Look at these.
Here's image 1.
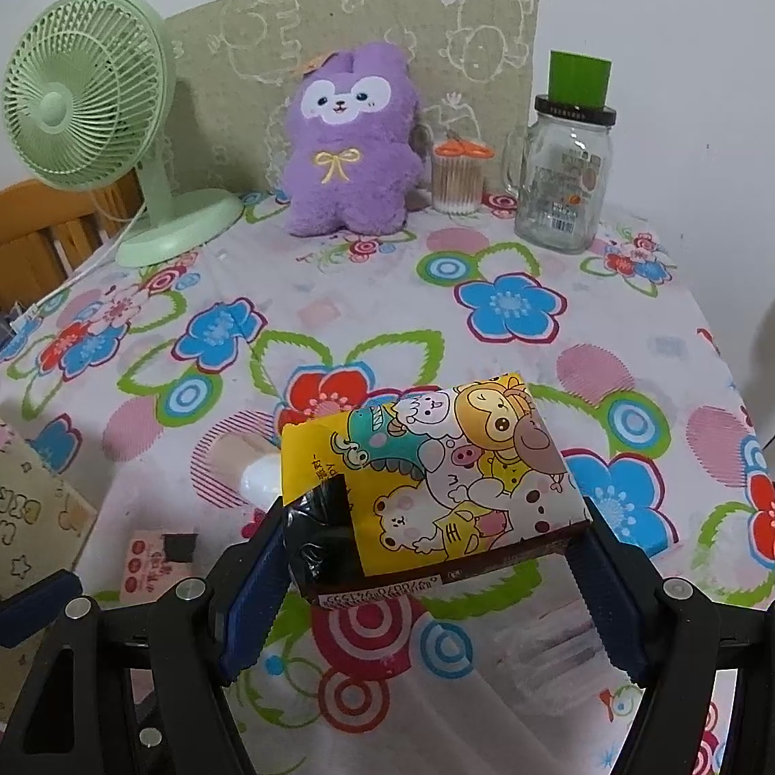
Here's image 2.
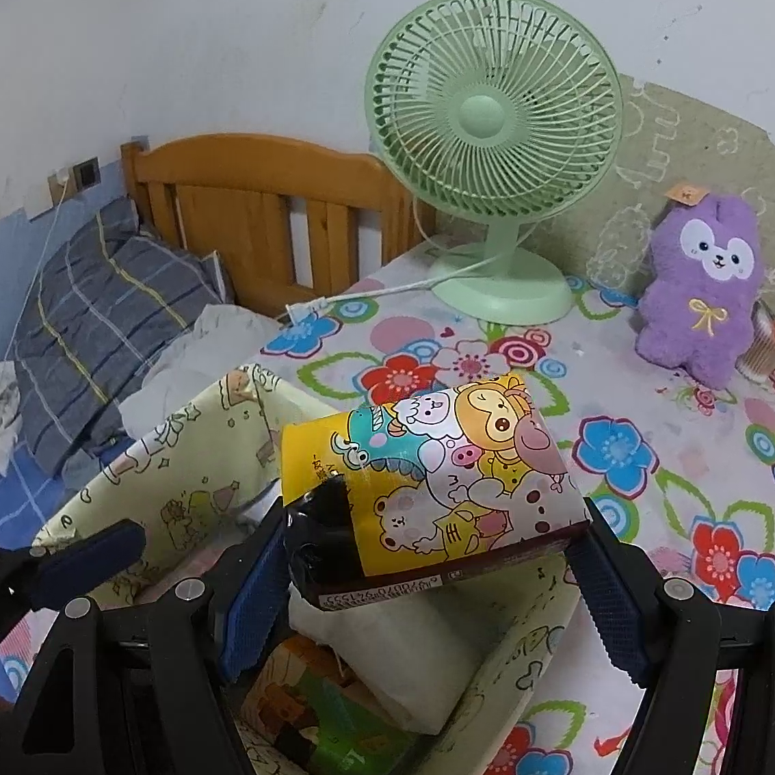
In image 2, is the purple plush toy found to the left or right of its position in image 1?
right
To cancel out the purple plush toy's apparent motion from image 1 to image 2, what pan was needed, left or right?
right
